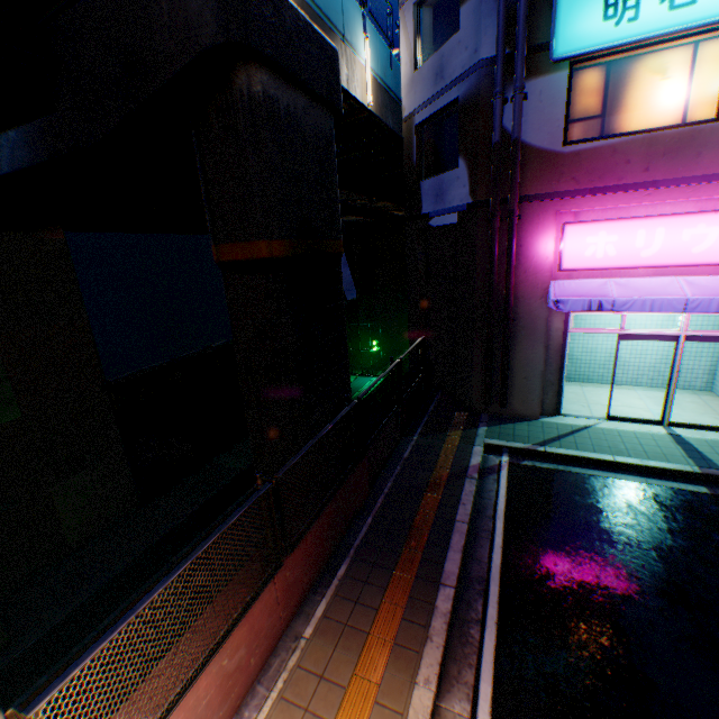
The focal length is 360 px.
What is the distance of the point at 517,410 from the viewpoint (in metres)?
10.2

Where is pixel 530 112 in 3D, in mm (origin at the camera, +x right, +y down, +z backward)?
(3883, -5589, -8148)

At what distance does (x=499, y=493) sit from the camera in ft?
24.5

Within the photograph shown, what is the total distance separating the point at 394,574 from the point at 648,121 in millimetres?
10563

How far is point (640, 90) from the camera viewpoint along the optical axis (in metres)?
7.79

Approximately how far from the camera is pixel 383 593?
523 centimetres

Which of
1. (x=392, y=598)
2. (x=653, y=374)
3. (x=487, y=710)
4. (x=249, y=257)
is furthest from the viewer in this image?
(x=653, y=374)

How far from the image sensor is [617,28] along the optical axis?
715cm

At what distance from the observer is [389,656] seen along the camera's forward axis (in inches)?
174

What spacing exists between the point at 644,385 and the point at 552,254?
6.39m

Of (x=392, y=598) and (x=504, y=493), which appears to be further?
(x=504, y=493)

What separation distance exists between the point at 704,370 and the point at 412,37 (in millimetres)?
13171

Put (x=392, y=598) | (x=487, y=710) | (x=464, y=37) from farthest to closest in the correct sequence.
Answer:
(x=464, y=37) > (x=392, y=598) > (x=487, y=710)

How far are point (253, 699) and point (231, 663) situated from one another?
65 cm

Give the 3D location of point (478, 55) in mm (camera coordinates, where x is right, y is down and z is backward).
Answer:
(2728, -6994, -8273)

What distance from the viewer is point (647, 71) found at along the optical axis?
7660mm

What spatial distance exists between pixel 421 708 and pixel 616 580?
3.57 meters

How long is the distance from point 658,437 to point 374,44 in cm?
1454

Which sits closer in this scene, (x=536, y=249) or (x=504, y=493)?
(x=504, y=493)

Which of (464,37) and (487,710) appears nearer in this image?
(487,710)

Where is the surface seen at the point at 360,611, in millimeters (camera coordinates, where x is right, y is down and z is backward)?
(8, 3502, -4992)

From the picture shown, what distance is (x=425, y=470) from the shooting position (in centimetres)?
808

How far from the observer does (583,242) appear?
851 cm
